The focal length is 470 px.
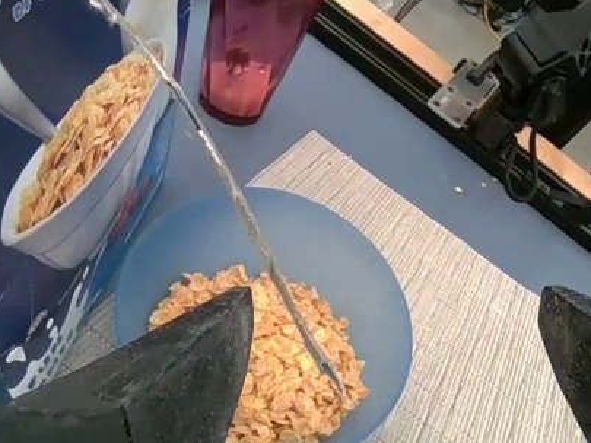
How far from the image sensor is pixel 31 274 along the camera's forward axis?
0.198m

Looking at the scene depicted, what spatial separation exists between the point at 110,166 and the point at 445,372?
286mm

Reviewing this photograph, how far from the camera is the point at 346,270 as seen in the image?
1.114 feet

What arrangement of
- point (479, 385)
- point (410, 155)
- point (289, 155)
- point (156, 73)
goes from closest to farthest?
1. point (156, 73)
2. point (479, 385)
3. point (289, 155)
4. point (410, 155)

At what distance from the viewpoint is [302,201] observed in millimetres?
332

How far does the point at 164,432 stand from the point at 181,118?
0.396 m

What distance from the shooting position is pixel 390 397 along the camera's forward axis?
276 mm

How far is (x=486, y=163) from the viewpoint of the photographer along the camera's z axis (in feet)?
1.854

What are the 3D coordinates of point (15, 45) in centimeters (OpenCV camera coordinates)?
(-7.7, -4.8, 14.1)

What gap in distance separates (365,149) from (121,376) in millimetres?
457

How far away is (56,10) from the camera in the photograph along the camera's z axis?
154 millimetres

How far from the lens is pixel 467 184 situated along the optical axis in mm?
536

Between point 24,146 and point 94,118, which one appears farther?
point 94,118

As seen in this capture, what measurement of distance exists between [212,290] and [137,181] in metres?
0.082

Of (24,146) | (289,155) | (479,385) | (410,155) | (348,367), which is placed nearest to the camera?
(24,146)

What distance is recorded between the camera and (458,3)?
118.47 inches

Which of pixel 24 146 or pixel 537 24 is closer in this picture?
pixel 24 146

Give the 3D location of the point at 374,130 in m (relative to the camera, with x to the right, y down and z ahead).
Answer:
(0.090, -0.103, 0.531)

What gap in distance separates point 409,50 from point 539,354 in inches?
17.59

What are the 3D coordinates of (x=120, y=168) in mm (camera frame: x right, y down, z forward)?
(-89, -27, 257)

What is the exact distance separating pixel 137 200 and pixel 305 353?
145mm

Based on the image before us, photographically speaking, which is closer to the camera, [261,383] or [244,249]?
[261,383]

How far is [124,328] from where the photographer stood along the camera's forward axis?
0.877ft
